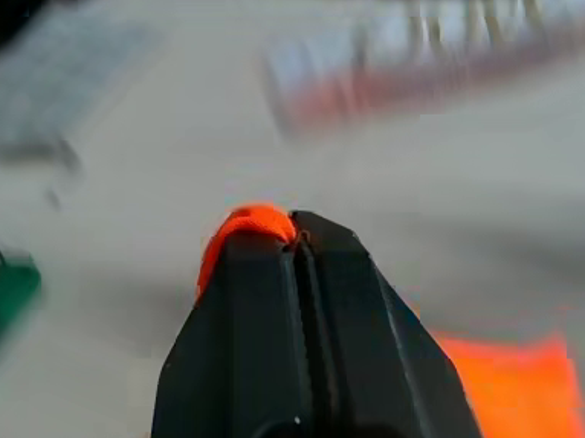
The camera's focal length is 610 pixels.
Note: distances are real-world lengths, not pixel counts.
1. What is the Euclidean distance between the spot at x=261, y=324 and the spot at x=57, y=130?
39.5 centimetres
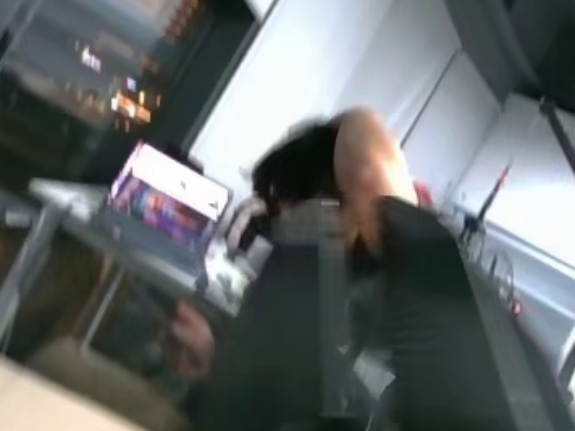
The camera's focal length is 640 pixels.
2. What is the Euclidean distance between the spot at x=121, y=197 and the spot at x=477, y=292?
155.5 centimetres
